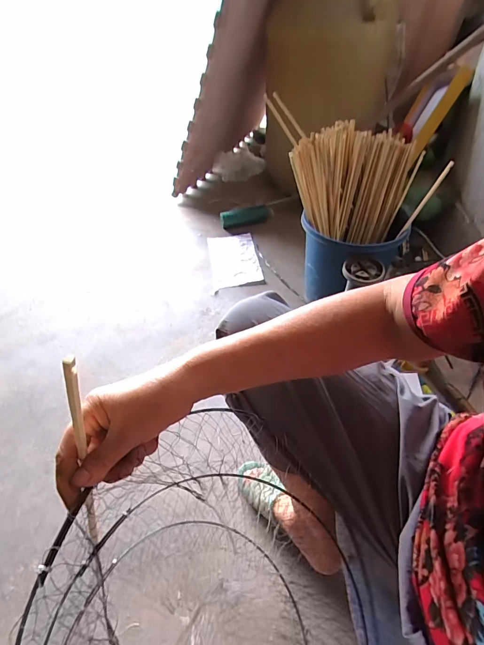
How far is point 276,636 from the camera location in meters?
0.526

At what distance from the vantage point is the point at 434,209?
3.713ft

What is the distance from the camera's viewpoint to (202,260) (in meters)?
1.187

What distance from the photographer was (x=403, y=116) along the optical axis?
1.285 metres

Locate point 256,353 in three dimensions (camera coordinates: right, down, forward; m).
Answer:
(0.013, 0.028, 0.325)

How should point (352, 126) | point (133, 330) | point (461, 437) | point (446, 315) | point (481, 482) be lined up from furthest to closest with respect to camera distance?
1. point (133, 330)
2. point (352, 126)
3. point (461, 437)
4. point (481, 482)
5. point (446, 315)

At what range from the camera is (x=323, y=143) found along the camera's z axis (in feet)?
2.742

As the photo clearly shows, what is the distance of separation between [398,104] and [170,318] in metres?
1.038

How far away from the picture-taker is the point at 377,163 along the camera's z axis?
88.6 centimetres

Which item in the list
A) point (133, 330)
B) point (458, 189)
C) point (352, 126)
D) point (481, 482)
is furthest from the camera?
point (458, 189)

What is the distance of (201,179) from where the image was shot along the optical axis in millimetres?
1579

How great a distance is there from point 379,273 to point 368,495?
1.565 feet

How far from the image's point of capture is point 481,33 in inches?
44.13

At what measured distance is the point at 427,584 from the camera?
317 millimetres

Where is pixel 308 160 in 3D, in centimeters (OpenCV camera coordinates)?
(15.1, -36.9, 82.3)

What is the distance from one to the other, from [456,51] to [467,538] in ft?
4.690

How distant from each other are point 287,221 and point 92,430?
1149 mm

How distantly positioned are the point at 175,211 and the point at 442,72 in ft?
3.427

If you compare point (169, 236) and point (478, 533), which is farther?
point (169, 236)

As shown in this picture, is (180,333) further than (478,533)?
Yes

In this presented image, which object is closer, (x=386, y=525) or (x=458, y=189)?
(x=386, y=525)

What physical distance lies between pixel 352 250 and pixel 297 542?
23.63 inches

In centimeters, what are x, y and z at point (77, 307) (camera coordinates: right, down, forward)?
(-49.4, -4.6, 108.6)
